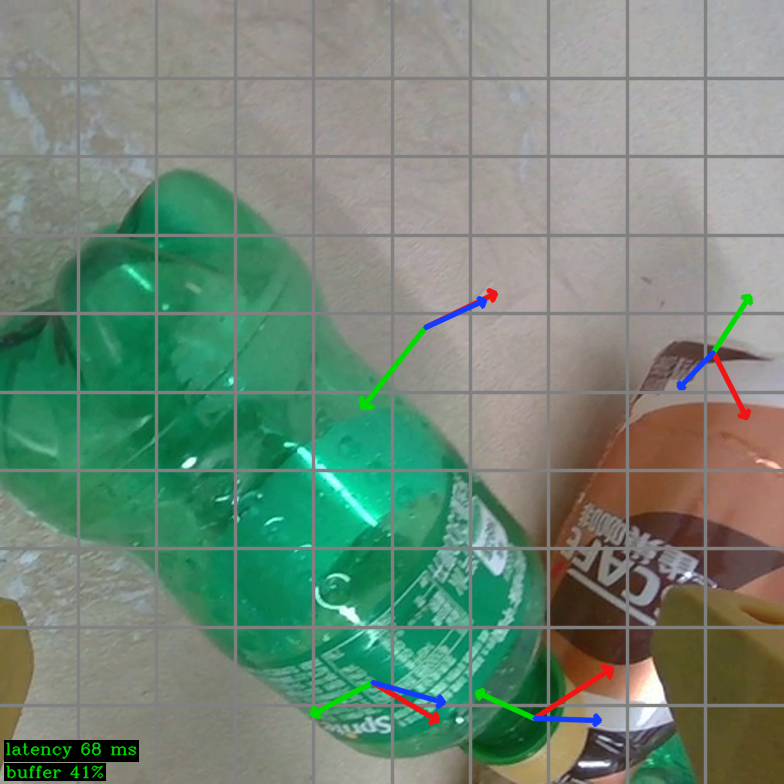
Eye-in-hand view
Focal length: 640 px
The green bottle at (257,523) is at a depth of 97 millimeters.
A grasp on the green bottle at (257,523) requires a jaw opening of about 53 millimeters.
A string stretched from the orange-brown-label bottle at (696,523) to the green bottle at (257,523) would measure 122 millimeters.
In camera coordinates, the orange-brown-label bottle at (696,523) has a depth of 159 millimeters.
